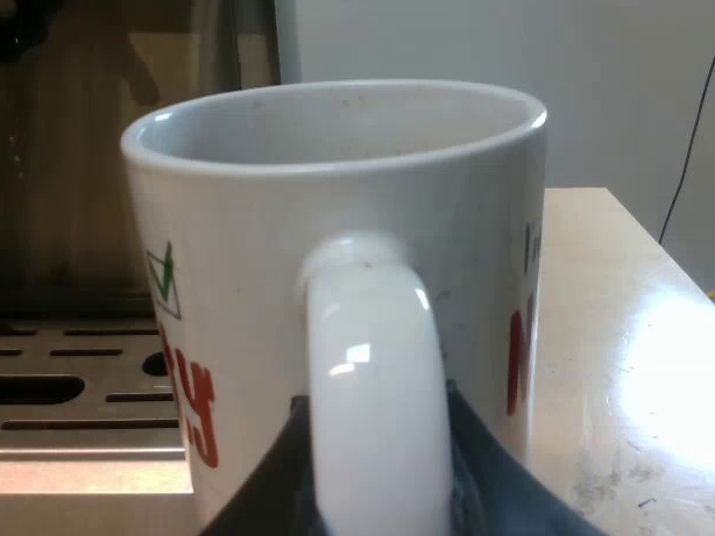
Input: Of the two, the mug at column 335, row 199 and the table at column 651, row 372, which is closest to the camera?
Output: the mug
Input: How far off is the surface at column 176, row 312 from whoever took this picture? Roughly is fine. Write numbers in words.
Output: five inches
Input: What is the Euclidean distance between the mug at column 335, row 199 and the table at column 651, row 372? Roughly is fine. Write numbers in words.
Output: thirteen inches
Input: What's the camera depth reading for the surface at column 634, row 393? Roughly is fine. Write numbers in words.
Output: fifteen inches
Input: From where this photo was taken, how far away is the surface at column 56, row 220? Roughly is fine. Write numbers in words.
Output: thirteen inches
